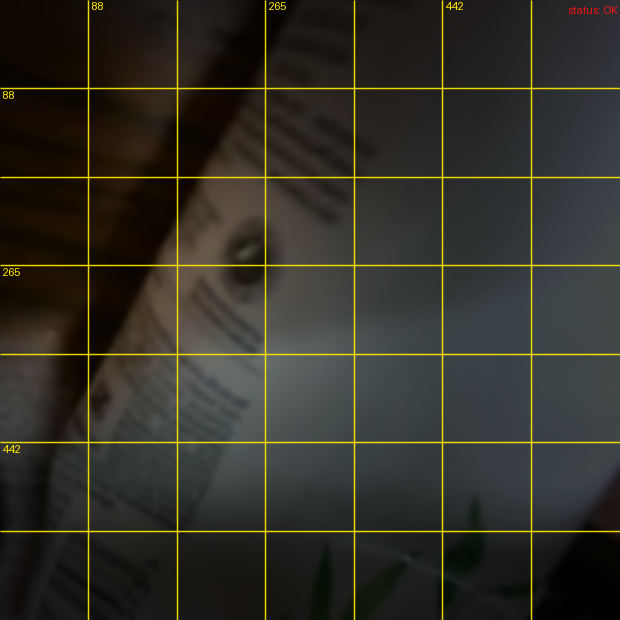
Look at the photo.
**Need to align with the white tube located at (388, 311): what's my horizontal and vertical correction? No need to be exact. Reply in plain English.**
Jog 14 mm right and 49 mm up.

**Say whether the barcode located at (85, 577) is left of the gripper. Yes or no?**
Yes

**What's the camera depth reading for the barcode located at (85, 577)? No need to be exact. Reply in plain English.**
The depth is 78 mm.

